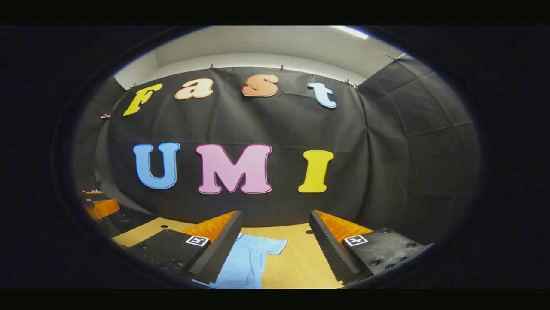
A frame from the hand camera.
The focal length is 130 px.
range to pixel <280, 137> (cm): 62.3
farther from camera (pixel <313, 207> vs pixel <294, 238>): pixel <313, 207>
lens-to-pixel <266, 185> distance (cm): 64.8
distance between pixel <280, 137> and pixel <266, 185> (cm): 28.2
